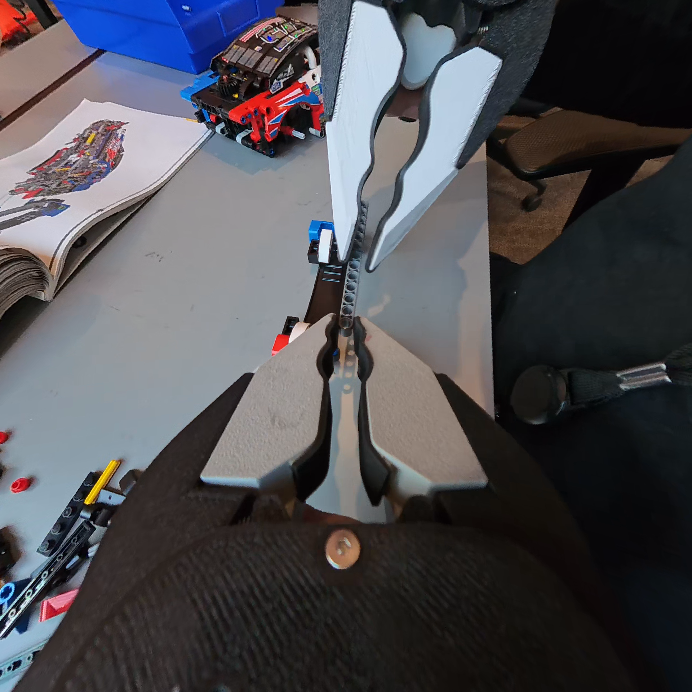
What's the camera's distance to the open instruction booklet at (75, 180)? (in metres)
0.292 metres.
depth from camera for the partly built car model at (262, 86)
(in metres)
0.275 metres.
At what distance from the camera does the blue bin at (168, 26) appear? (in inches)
14.4 inches.
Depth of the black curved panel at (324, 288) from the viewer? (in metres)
0.224 metres.
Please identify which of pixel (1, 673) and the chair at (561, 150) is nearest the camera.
Pixel (1, 673).
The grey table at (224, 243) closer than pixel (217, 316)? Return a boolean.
False
